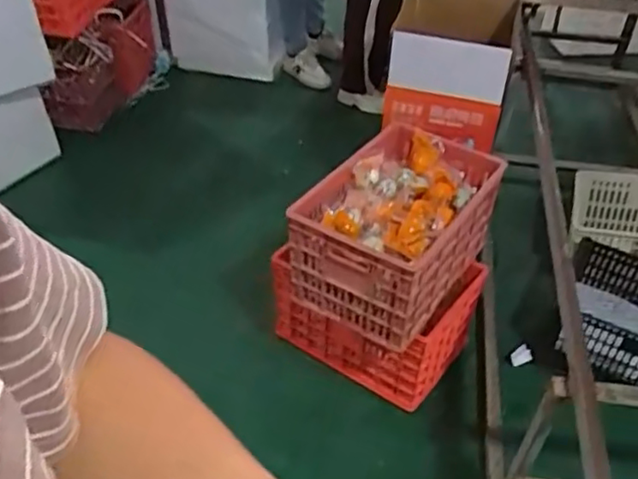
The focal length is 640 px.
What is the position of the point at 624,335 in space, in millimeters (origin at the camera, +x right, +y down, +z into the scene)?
(777, 243, 1547)

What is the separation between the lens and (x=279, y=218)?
6.767 ft

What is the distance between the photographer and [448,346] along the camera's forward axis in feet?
5.145

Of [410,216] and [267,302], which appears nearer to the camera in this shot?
[410,216]

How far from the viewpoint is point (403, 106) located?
1.860 meters

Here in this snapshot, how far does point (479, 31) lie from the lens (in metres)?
2.299

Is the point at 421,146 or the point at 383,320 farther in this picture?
the point at 421,146

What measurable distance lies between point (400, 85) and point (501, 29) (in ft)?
2.008

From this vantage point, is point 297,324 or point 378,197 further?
point 297,324

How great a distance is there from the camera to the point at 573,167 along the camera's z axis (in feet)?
7.008

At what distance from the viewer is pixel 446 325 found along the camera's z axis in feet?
4.971

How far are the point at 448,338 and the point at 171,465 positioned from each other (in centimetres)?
131.0

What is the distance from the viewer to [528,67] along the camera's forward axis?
1.984 m

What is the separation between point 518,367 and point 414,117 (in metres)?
0.771

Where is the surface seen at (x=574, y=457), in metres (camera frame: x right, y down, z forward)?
(0.608, 0.518, 1.433)

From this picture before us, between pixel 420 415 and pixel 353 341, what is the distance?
28.7 centimetres

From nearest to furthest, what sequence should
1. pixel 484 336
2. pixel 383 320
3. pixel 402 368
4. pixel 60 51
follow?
pixel 383 320, pixel 402 368, pixel 484 336, pixel 60 51

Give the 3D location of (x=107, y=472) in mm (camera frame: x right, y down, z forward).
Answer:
(-103, 115, 313)

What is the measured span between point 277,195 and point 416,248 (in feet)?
2.880

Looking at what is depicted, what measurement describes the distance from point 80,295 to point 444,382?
146.8 cm

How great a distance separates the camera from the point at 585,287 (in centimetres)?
185.2

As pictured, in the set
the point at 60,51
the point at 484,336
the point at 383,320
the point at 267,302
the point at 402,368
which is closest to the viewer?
the point at 383,320

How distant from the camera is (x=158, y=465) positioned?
312mm
